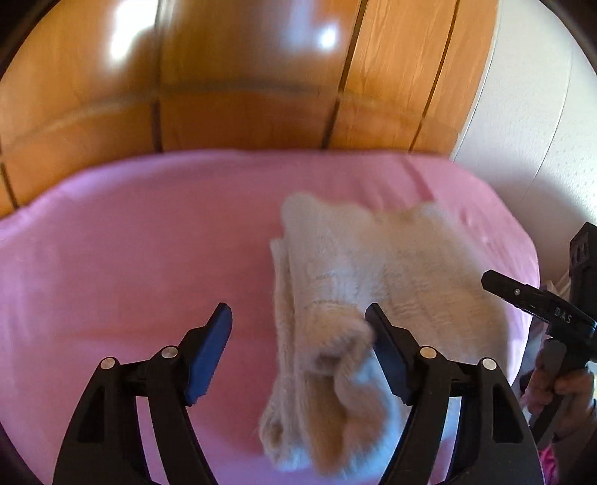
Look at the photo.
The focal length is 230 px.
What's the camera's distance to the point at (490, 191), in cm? 63.3 cm
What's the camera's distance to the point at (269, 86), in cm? 35.9 cm
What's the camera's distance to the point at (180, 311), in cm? 17.5 cm
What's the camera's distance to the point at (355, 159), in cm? 47.1 cm
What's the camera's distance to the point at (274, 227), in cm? 27.1 cm
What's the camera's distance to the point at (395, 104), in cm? 50.6 cm
